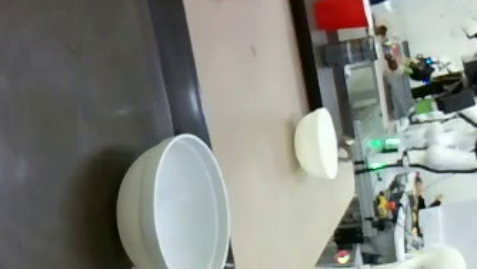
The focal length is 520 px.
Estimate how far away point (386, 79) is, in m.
2.616
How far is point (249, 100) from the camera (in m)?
0.653
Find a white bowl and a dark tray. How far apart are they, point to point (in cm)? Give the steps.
White bowl: pixel (316, 133), depth ≈ 77.3 cm
Dark tray: pixel (49, 76), depth ≈ 30.4 cm
Gap across the image ≈ 21.9 cm
Depth gap = 77.3 - 30.4 = 46.9 cm
Straight-line distance = √(gap across the image² + depth gap²) = √(21.9² + 46.9²) = 51.8 cm
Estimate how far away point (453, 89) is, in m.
0.839
